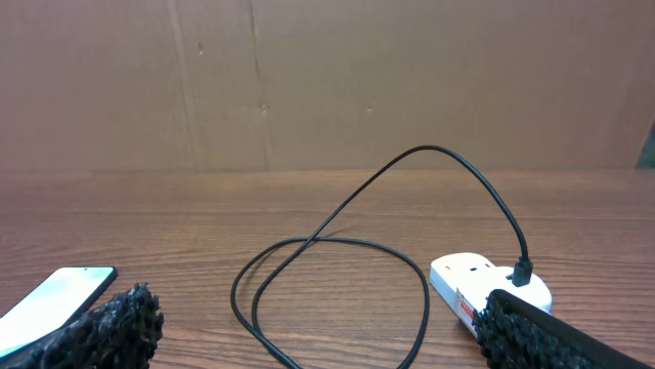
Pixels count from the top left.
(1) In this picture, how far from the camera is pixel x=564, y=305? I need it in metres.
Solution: 0.316
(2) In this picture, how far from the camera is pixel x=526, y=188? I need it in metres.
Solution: 0.533
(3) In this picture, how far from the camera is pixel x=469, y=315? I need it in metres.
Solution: 0.270
